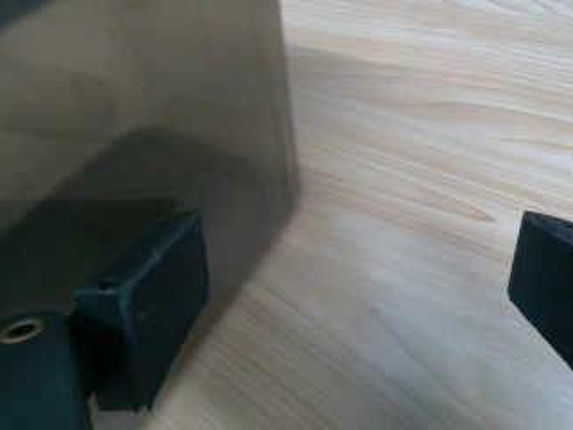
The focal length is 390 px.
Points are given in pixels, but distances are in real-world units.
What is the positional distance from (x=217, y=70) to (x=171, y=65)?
0.121ft

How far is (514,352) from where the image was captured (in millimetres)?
120

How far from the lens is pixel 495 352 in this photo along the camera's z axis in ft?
0.399

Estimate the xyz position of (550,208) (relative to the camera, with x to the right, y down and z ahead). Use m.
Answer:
(0.107, -0.003, 0.148)

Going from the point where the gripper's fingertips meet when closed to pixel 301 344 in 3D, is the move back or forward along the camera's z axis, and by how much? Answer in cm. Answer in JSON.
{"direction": "forward", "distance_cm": 2.6}

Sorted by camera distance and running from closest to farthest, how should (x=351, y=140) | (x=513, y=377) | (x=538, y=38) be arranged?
(x=513, y=377)
(x=351, y=140)
(x=538, y=38)

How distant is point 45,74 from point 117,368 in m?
0.293

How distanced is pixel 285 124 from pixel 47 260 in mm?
129

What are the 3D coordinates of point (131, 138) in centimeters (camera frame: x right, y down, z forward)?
(-8.7, -4.3, 22.7)

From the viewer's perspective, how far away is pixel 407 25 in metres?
0.244

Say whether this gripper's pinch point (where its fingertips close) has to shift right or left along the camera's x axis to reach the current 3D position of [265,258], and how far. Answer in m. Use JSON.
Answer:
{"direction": "left", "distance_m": 0.027}

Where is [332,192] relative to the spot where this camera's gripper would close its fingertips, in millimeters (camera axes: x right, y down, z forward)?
(2, -17, 64)

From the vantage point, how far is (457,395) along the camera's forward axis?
117 millimetres

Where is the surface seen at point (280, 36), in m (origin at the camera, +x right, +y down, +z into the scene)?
(-0.004, -0.121, 0.264)

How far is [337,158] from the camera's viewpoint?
187mm

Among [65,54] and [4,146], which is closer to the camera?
[4,146]

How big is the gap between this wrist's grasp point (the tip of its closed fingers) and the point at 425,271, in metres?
0.049

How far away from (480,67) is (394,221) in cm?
11.6

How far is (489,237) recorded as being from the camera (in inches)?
5.75

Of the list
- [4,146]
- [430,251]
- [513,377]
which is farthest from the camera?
[4,146]

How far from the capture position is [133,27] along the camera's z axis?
0.313 m

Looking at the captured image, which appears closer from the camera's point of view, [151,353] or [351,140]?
[151,353]

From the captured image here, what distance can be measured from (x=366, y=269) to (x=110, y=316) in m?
0.102

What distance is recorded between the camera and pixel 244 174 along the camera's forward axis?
0.632ft

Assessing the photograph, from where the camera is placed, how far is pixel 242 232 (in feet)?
0.565

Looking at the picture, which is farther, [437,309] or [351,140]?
[351,140]

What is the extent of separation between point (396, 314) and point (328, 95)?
13.2 cm
